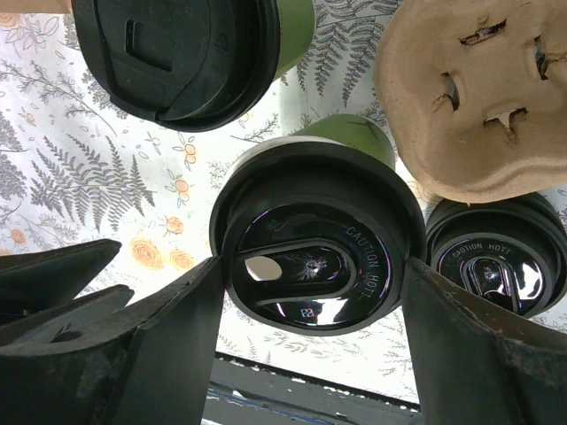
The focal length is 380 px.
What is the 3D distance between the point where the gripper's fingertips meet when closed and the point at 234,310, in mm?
258

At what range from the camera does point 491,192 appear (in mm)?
184

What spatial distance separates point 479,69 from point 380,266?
0.436 ft

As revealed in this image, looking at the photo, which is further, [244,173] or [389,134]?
[389,134]

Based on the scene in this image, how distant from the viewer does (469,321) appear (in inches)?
3.07

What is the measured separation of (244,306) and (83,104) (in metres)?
0.271

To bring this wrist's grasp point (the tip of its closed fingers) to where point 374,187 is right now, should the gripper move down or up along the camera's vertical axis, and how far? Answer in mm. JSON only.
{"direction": "up", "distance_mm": 29}

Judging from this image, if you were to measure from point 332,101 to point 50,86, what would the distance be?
246mm

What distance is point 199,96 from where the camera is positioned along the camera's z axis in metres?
0.153

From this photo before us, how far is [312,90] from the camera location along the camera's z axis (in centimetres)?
26.1

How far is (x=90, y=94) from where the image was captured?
1.079 ft

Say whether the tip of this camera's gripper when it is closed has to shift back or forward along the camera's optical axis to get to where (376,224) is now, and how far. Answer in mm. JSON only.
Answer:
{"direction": "back", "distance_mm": 20}

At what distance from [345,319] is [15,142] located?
381mm

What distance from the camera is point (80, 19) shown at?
0.158 meters

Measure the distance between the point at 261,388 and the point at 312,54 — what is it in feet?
1.154

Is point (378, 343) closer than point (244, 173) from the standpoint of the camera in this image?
No

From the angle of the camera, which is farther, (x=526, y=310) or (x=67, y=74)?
(x=67, y=74)

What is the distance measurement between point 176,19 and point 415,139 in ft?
0.387

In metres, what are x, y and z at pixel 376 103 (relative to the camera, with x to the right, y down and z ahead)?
(0.062, -0.072, 0.248)

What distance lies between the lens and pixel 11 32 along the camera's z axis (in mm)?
329

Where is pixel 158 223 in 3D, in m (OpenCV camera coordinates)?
(-0.116, 0.010, 0.369)

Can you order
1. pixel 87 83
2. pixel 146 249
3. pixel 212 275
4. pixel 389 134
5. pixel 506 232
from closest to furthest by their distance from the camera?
1. pixel 212 275
2. pixel 506 232
3. pixel 389 134
4. pixel 87 83
5. pixel 146 249

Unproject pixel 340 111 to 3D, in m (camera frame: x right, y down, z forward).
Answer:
(0.039, -0.069, 0.260)

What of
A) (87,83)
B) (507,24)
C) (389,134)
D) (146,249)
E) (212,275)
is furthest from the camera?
(146,249)

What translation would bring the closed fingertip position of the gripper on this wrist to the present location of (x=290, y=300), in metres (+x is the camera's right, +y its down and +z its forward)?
(-0.009, 0.014, 0.001)

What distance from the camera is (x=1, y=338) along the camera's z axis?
20.4 cm

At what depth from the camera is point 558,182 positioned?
0.560 feet
